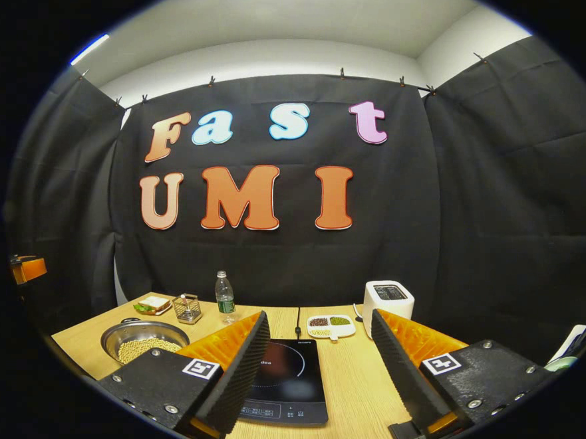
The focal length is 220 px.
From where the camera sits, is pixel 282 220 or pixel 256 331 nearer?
pixel 256 331

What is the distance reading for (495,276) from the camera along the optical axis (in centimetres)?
55.7

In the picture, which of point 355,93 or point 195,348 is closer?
point 195,348

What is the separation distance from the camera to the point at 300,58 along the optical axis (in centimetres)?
119.5

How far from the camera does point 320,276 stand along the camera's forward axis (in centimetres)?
93.0

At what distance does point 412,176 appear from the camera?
92.9cm

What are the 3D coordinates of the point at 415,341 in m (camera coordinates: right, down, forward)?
(0.066, 0.078, 0.088)

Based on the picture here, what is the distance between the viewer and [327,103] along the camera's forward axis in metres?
1.016

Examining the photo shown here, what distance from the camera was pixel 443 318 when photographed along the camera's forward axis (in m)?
0.765

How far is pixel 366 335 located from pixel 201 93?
157.1cm

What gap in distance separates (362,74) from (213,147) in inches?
47.49

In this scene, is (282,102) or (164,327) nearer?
(164,327)

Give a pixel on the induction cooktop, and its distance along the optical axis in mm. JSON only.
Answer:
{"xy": [288, 382], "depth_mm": 325}

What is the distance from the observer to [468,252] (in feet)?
2.362

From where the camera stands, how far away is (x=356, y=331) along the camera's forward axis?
1.977 feet

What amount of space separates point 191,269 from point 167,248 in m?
0.169

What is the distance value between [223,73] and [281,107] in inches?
28.62

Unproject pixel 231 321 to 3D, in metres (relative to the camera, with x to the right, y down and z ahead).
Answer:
(-0.232, 0.415, 0.679)
